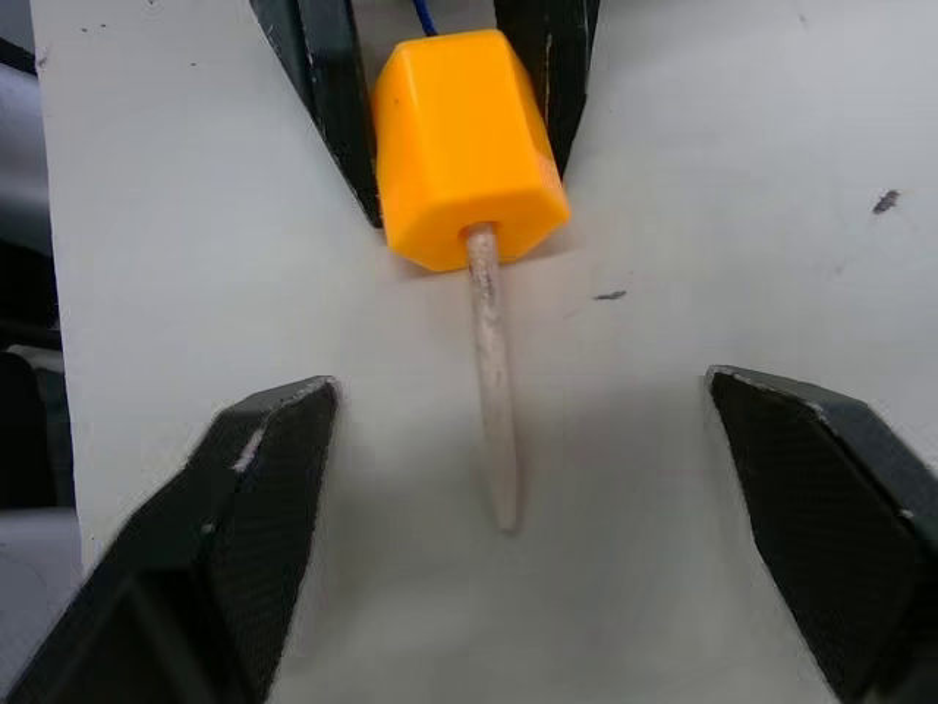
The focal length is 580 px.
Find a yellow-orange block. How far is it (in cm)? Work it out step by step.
Pixel: (463, 147)
Edge pixels: (446, 36), (477, 221)
Size in pixels = sqrt((477 - 446)**2 + (221 - 36)**2) = 188 px
Real size ~ 3.0 cm
Distance = focal length * real size / size in pixels = 580 * 3.0 / 188 = 9.3 cm
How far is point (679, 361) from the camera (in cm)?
10.2
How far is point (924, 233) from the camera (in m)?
0.11
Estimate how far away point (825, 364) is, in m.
0.10
